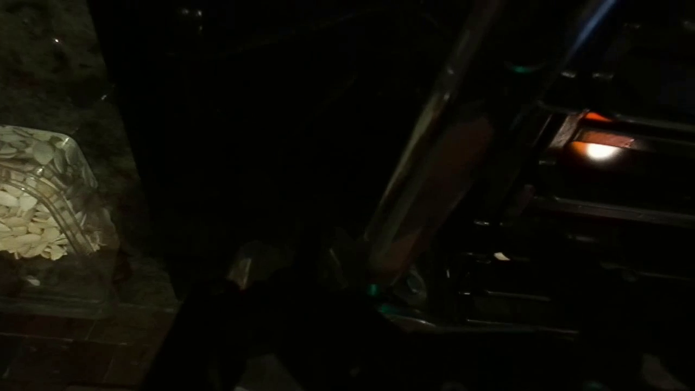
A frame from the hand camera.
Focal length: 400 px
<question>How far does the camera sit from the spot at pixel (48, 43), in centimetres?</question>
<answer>25.0 centimetres</answer>
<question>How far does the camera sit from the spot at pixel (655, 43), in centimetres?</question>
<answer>21.2 centimetres</answer>
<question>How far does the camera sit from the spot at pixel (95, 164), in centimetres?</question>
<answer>32.1 centimetres</answer>
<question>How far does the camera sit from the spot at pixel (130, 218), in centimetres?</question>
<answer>36.6 centimetres</answer>
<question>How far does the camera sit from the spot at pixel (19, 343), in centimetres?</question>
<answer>42.8 centimetres</answer>
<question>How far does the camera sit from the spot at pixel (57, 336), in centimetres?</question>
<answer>43.7 centimetres</answer>
